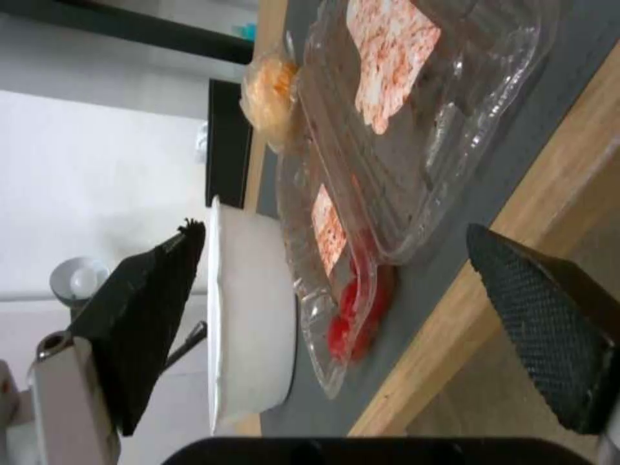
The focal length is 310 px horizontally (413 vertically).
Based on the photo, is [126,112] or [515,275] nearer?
[515,275]

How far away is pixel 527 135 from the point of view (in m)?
0.120

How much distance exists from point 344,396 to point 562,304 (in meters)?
0.207

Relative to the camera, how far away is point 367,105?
0.683 ft

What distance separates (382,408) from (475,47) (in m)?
0.169

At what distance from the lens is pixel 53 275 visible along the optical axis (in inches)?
30.33

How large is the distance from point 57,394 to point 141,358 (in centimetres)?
2.2

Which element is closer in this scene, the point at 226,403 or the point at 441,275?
the point at 441,275

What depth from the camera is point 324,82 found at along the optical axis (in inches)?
10.48

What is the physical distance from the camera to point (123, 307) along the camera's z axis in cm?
7.9

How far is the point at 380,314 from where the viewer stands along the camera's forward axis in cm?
20.6

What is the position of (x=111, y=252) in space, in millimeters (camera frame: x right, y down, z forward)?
(-604, 52, 954)

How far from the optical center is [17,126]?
69.8 cm

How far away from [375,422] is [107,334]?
191 mm

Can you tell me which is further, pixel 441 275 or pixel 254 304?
pixel 254 304

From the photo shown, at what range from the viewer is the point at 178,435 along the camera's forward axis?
1.131 meters

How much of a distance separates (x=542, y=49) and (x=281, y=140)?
296 mm

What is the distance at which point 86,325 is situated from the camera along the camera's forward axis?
0.075 meters

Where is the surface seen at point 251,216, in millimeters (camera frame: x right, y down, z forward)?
(-77, -14, 417)

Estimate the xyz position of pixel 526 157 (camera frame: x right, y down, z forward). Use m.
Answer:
(0.084, -0.021, 0.121)

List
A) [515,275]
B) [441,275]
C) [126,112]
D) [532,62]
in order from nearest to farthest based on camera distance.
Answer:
[515,275], [532,62], [441,275], [126,112]

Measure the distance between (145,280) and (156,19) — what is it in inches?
34.77

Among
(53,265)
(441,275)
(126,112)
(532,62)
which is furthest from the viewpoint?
(53,265)
